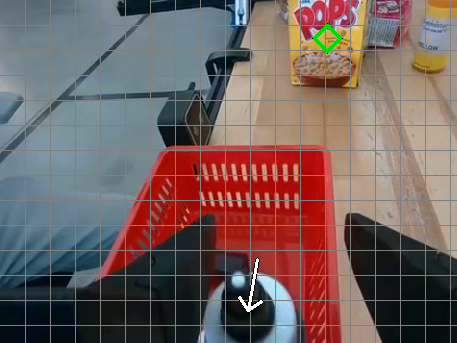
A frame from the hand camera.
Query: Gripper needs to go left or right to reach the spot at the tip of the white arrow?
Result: Left
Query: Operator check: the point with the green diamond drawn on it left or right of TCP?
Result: Right
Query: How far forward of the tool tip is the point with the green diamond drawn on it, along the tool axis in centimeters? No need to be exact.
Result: 24cm
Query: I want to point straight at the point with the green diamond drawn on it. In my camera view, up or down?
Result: Up
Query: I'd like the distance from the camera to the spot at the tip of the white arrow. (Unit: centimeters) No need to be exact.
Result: 8cm
